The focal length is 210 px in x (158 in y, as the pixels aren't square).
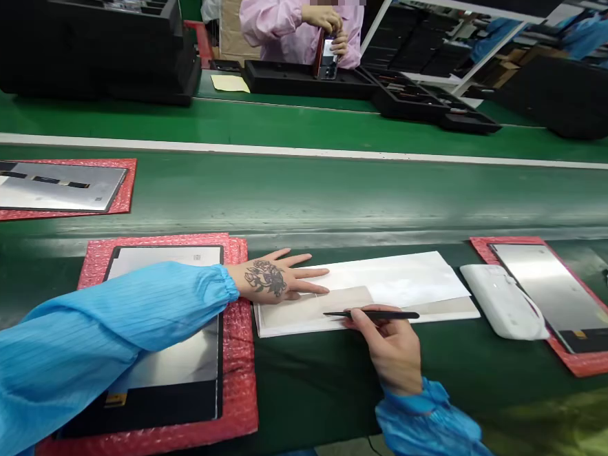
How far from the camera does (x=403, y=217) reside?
543mm

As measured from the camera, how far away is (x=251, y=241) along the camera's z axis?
0.367 meters

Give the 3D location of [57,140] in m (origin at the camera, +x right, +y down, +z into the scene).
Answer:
(-0.544, -0.260, 0.360)

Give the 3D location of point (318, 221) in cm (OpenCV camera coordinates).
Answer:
(2.6, -1.9, 45.0)

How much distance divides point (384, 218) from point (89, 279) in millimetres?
544

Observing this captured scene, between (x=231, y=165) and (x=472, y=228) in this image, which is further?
(x=472, y=228)

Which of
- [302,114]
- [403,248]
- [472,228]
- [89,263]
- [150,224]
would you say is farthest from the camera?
[302,114]

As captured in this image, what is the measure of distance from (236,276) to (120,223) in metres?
0.265

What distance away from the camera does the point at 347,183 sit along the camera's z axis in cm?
54.1

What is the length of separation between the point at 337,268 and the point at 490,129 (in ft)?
3.415

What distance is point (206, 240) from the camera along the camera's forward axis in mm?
303

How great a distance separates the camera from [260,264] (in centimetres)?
29.4

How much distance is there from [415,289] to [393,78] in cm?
114.1

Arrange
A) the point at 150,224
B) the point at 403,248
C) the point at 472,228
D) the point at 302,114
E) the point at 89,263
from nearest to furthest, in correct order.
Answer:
the point at 89,263
the point at 150,224
the point at 403,248
the point at 472,228
the point at 302,114

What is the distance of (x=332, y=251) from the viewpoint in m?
0.405

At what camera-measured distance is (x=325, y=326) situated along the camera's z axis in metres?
0.328

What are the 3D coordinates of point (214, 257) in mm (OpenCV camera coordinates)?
(-129, 57, 291)

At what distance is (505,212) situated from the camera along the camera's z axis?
67.7 centimetres

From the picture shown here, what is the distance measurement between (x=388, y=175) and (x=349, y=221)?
0.785 feet

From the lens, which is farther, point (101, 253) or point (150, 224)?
point (150, 224)

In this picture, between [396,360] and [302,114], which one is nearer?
[396,360]

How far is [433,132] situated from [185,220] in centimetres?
93.8

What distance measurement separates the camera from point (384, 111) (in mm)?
827
